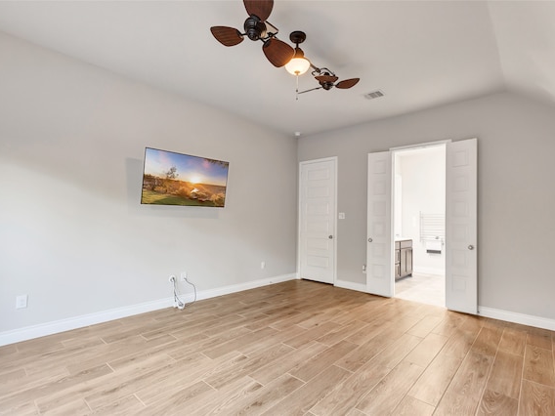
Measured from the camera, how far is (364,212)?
5131 mm

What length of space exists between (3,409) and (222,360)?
1.49 meters

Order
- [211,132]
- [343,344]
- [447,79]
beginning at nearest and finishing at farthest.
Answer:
[343,344], [447,79], [211,132]

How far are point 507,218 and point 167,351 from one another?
14.3ft

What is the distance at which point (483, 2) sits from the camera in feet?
7.35

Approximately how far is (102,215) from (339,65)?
329cm

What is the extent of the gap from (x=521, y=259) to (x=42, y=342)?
5.56 metres

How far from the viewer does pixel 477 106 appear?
13.2 feet

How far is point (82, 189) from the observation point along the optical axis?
129 inches

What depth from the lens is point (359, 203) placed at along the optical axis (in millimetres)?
5220

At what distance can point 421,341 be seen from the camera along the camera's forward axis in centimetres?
306

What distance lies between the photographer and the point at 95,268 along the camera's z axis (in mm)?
3369

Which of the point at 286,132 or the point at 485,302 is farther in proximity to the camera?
the point at 286,132

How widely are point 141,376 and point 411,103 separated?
465cm

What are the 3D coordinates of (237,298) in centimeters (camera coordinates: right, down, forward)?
(-63, 144, 454)

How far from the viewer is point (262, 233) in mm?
5390

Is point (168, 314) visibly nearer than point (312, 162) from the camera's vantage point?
Yes

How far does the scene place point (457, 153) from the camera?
4.10 meters

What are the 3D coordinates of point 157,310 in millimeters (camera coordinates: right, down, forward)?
(-1630, 1390, 3885)

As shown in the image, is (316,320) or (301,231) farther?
(301,231)

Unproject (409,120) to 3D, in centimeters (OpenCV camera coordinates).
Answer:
(215, -142, 466)

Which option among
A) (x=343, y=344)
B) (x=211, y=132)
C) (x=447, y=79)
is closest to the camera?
(x=343, y=344)

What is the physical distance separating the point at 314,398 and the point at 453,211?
10.9 feet
